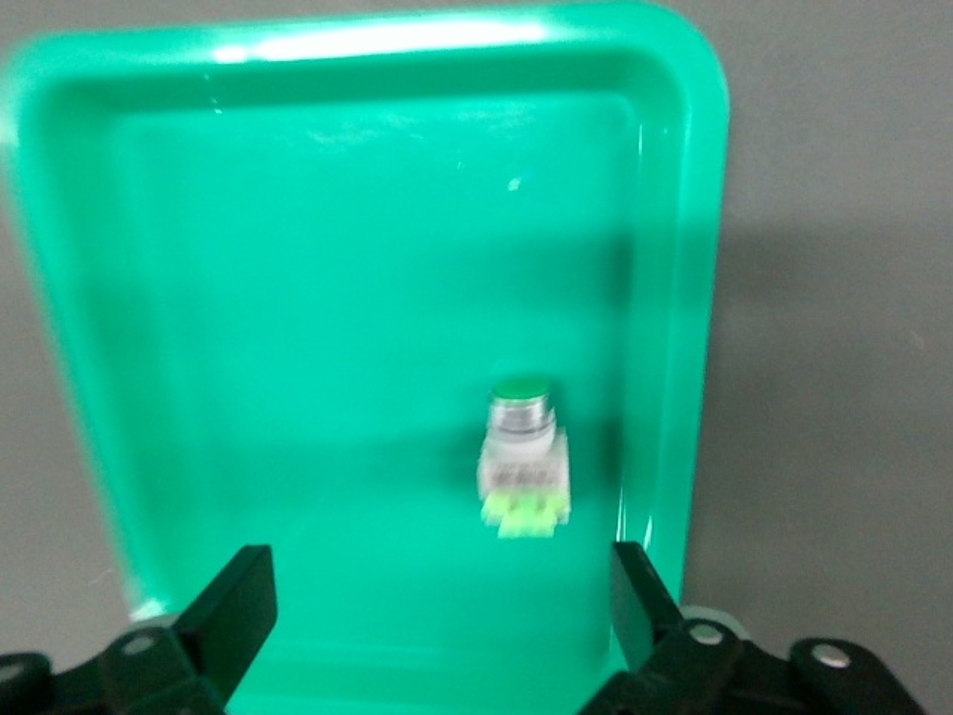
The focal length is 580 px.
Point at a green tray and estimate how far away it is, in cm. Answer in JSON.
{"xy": [303, 231], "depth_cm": 24.8}
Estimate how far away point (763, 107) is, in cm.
21.5
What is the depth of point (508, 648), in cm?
32.1
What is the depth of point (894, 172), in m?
0.219
